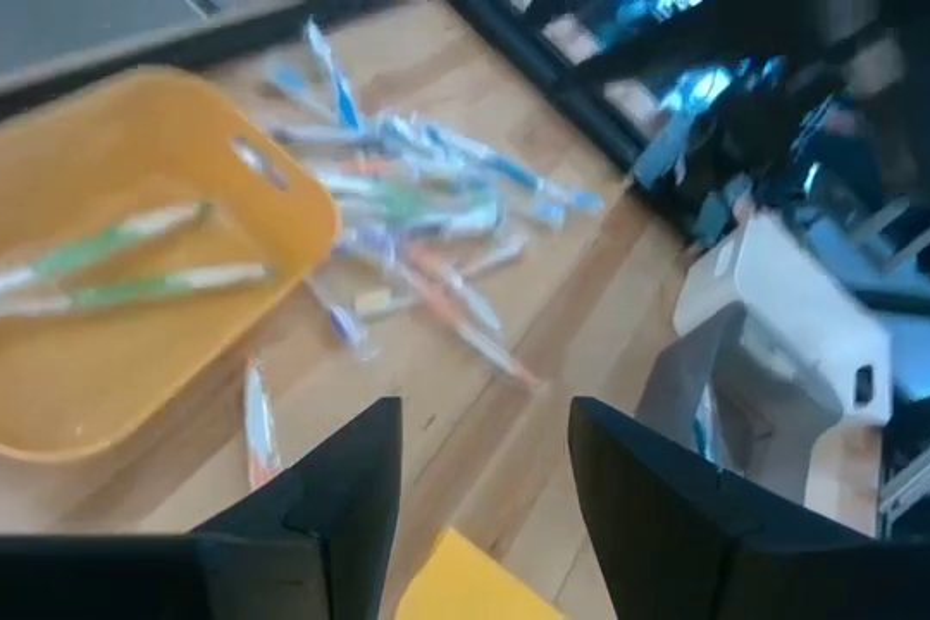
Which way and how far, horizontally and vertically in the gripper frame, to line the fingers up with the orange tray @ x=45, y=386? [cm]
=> Left by 21.8 centimetres / down by 7.8 centimetres.
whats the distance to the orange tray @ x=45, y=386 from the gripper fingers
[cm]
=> 28.2 centimetres.
